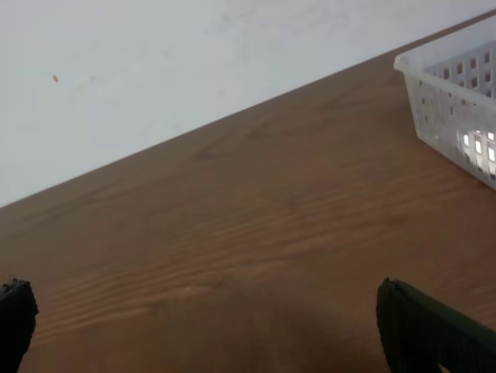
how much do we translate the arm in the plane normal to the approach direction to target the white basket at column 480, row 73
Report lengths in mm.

The move is 274 mm right and 1 mm up.

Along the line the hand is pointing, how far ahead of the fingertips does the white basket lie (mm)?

291 mm forward.

